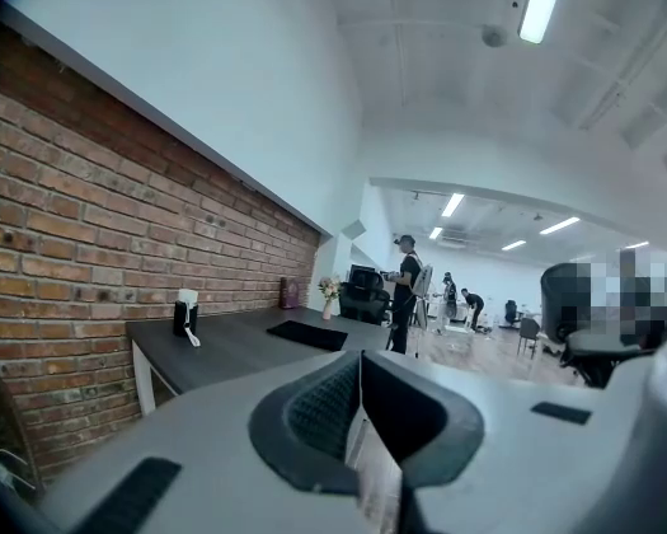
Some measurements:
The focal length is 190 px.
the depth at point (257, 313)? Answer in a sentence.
From the viewpoint of this photo, point (257, 313) is 1.12 m away.
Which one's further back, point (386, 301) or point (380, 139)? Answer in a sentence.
Between point (386, 301) and point (380, 139), the object deeper in the scene is point (380, 139).
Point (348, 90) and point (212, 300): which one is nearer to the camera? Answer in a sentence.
Comparing point (348, 90) with point (212, 300), the nearer to the camera is point (212, 300).
